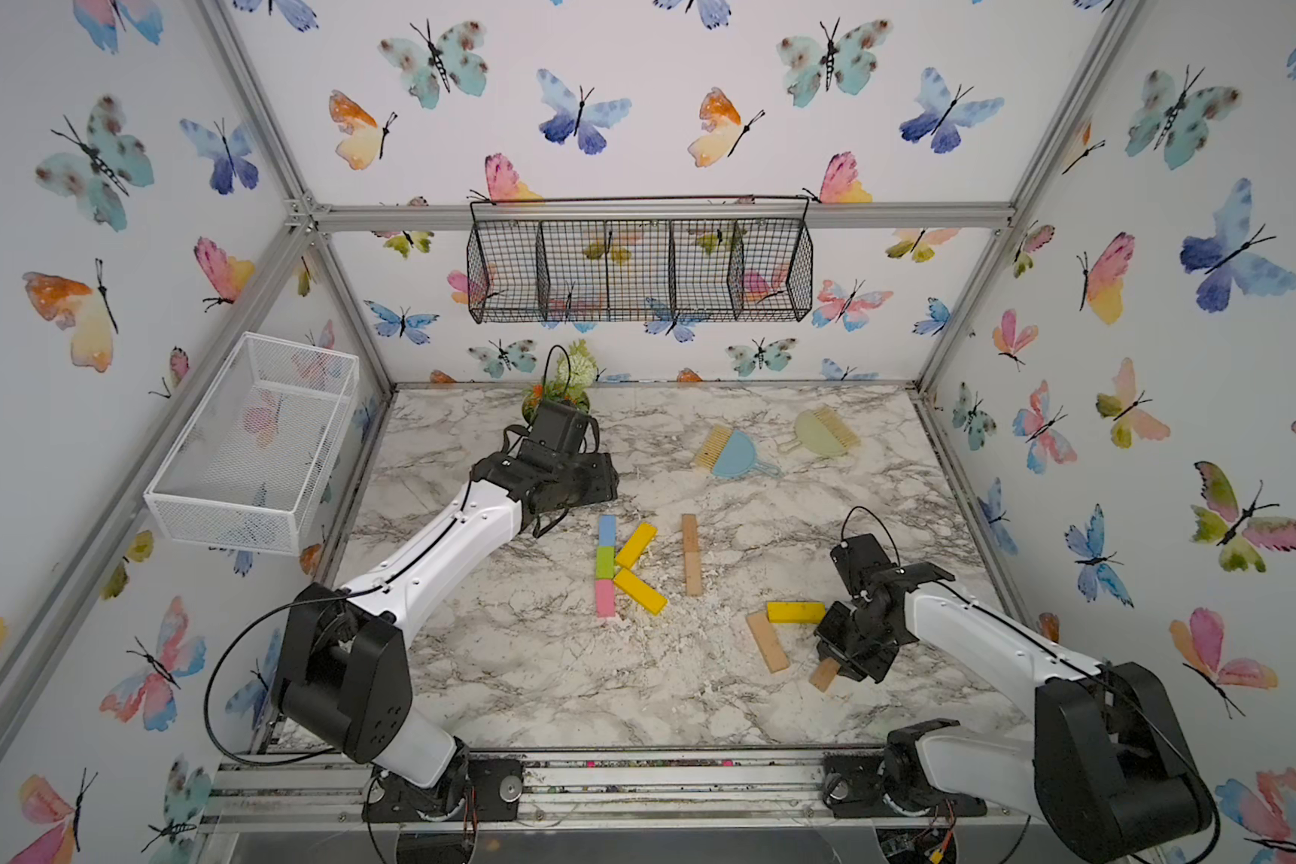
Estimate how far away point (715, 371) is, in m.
1.260
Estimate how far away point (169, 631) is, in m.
0.703
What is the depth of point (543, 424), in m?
0.658
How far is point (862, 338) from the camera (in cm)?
116.6
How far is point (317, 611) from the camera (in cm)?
43.9
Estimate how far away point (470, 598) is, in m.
0.929
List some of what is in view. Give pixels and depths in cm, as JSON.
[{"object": "pink block", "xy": [604, 591], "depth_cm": 93.1}, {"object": "wooden block", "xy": [772, 652], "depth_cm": 86.7}]
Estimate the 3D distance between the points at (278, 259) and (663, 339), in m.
0.690
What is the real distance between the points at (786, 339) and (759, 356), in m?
0.067
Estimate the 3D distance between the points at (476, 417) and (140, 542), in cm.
59.7
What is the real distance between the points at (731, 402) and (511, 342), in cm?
48.5
